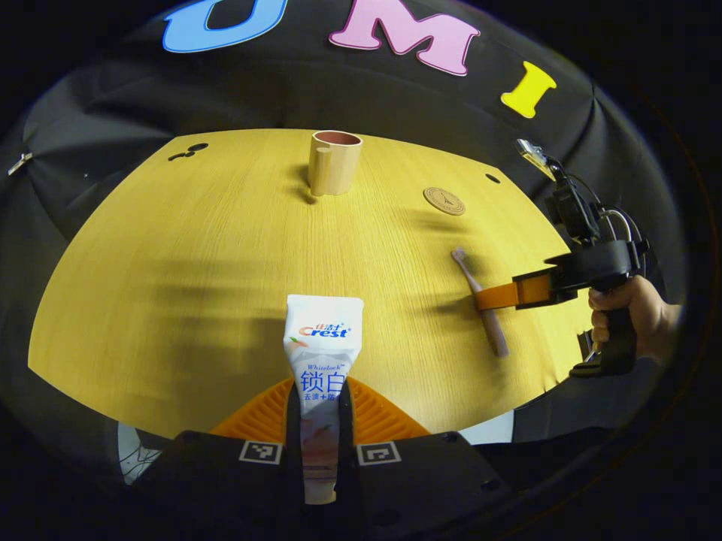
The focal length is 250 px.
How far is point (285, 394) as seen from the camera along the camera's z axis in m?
0.11

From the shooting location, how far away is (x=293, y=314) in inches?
5.17

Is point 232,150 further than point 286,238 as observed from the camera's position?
Yes

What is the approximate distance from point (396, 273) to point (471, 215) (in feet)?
0.85

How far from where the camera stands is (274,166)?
39.6 cm

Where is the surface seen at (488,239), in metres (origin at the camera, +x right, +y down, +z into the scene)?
(0.238, -0.066, 0.400)

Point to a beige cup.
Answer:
[334, 163]

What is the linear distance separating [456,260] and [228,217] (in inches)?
13.19

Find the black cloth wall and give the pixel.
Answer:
(264, 90)

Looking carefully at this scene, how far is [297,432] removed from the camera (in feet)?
0.26

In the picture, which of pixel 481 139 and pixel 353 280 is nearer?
pixel 353 280

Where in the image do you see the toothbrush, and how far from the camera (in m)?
(492,330), 0.277 m

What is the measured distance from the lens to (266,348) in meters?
0.20

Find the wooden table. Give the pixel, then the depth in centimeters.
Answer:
(174, 263), 22.7 centimeters

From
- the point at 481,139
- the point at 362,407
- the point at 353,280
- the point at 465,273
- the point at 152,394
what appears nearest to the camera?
the point at 362,407

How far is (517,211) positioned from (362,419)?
65.2cm

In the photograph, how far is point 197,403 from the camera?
148 mm

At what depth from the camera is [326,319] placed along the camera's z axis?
0.13 m

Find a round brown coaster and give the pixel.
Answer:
(444,200)

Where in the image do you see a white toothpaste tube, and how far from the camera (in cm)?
[323,342], 12.4 cm

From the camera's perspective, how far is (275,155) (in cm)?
42.7

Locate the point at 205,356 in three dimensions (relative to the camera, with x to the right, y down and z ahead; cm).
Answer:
(-14.3, 9.3, 17.9)

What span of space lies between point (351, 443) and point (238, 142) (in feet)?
2.09
